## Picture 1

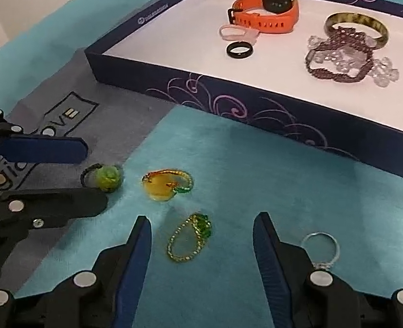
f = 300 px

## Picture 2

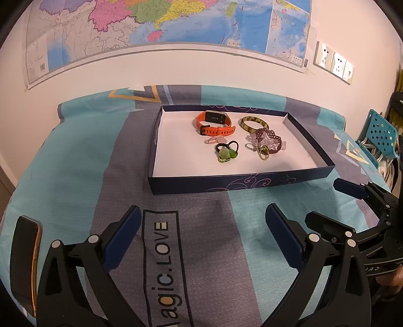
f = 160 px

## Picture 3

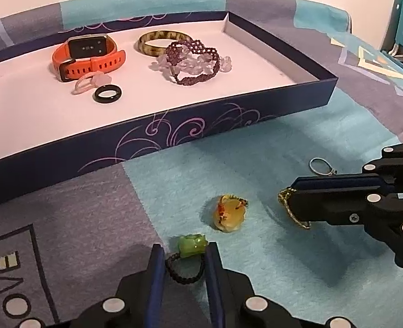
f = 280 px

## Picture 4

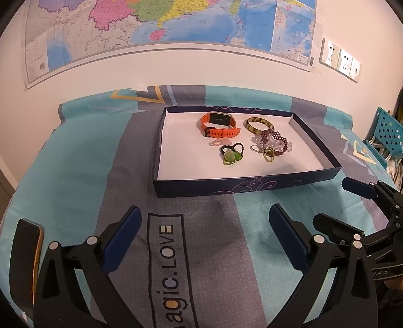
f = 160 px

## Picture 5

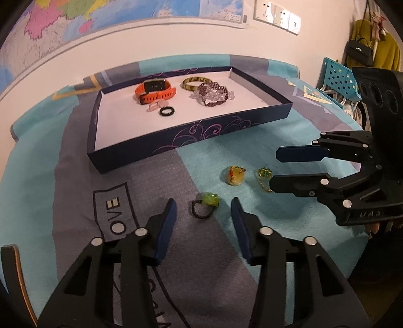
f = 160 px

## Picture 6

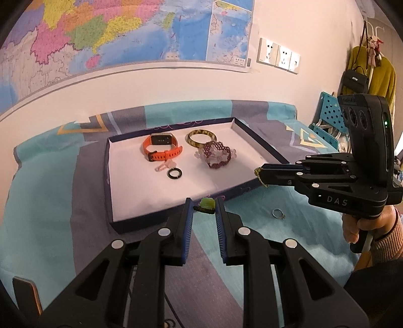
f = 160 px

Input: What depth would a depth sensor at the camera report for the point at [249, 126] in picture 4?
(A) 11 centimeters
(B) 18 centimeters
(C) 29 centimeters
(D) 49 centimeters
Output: (C) 29 centimeters
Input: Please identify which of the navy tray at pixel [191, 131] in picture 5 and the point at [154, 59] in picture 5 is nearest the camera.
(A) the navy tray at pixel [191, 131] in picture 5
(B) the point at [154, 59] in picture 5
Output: (A) the navy tray at pixel [191, 131] in picture 5
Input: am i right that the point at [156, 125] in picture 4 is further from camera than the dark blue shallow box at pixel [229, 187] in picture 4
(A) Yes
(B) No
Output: (A) Yes
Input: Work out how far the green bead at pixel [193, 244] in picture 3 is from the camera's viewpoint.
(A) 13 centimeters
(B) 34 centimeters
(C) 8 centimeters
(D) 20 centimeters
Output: (A) 13 centimeters
